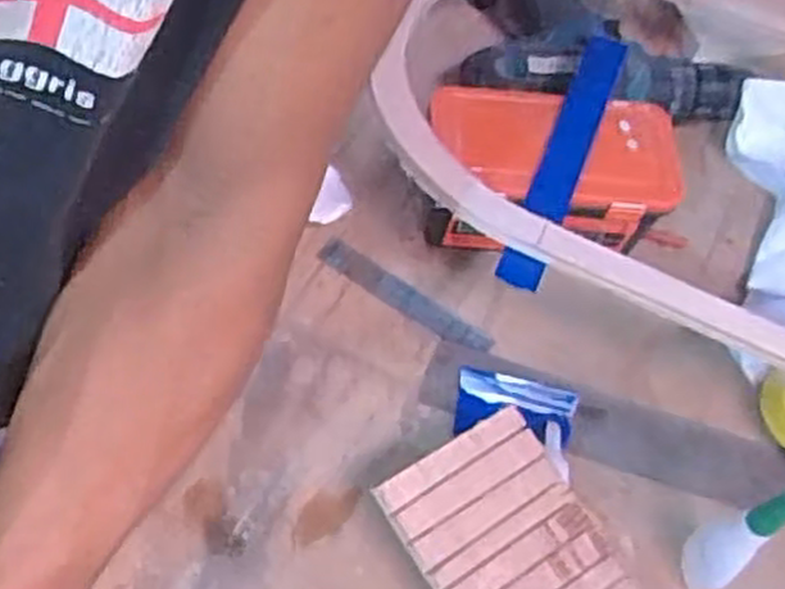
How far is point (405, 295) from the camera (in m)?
0.571
